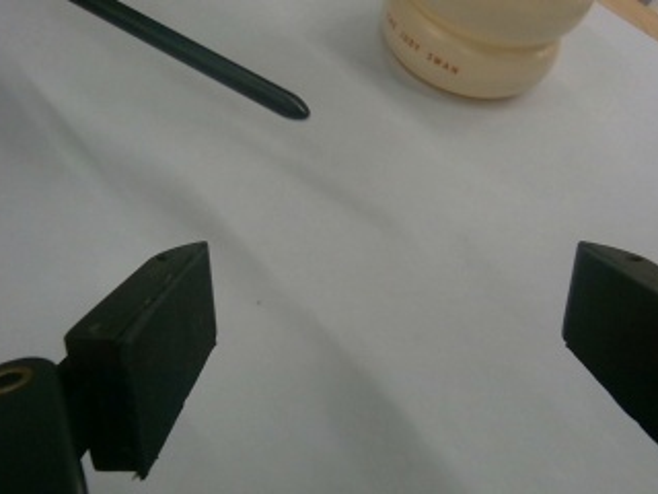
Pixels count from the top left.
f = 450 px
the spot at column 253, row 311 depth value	6.5in
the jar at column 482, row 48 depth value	8.4in
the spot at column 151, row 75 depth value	8.7in
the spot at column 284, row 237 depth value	7.2in
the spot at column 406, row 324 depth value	6.7in
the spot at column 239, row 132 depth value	8.2in
